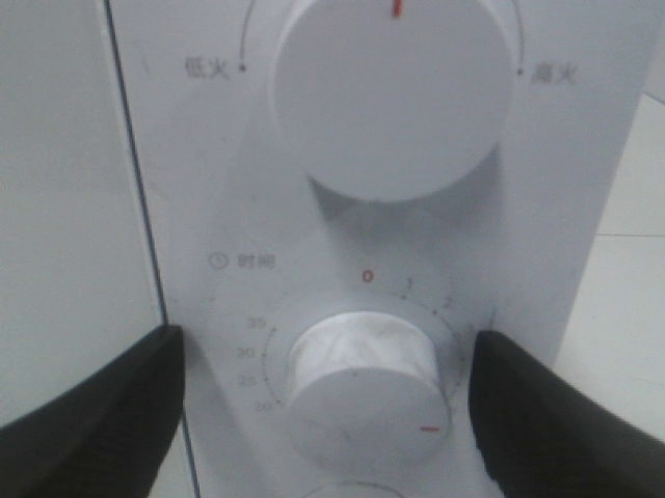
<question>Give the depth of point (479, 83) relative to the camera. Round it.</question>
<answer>Around 8 cm.</answer>
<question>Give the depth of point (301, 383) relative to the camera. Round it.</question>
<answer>Around 11 cm.</answer>
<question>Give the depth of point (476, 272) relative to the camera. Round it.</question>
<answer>Around 11 cm.</answer>
